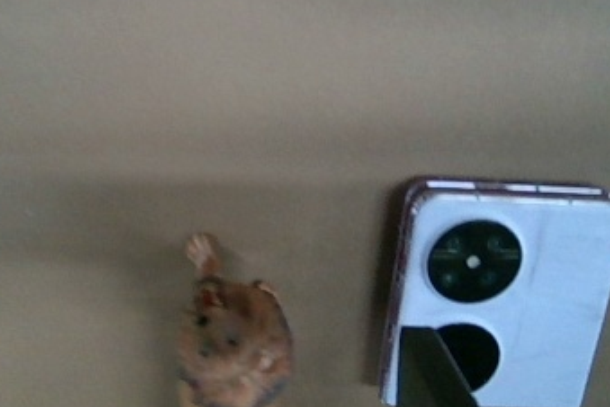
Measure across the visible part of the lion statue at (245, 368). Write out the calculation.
Actual size ~ 3.0 cm
Opposite edges: (179, 368), (292, 368)
Size in the image = 292 - 179 = 113 px
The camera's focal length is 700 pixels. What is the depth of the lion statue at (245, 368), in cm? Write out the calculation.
Depth = focal length * actual size / size in the image = 700 * 3.0 / 113 = 18.6 cm
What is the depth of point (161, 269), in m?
0.25
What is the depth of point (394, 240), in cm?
24.4
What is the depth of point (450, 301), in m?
0.23
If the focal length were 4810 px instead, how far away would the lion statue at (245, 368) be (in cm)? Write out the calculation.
Depth = focal length * actual size / size in the image = 4810 * 3.0 / 113 = 127.7 cm
